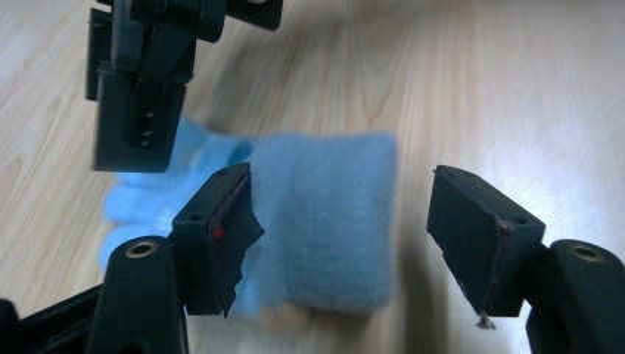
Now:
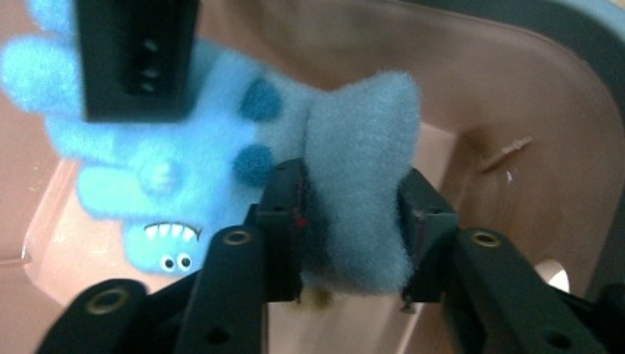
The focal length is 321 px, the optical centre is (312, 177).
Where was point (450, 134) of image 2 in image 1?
out of view
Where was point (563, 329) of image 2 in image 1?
on the gripper
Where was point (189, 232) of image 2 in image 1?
out of view
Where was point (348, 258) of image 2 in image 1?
moved
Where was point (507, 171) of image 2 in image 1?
out of view
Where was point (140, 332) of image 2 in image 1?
on the gripper
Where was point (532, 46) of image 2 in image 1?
out of view
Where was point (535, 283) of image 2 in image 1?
on the gripper
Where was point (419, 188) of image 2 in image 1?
on the gripper
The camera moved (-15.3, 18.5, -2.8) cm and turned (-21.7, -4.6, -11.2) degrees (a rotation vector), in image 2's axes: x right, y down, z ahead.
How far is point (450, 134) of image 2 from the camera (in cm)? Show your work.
In image 1: out of view, so can't triangulate
Estimated depth ≈ 15.0 cm
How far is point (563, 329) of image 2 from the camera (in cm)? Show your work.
In image 1: it moves with the camera, so can't triangulate
Estimated depth ≈ 4.7 cm
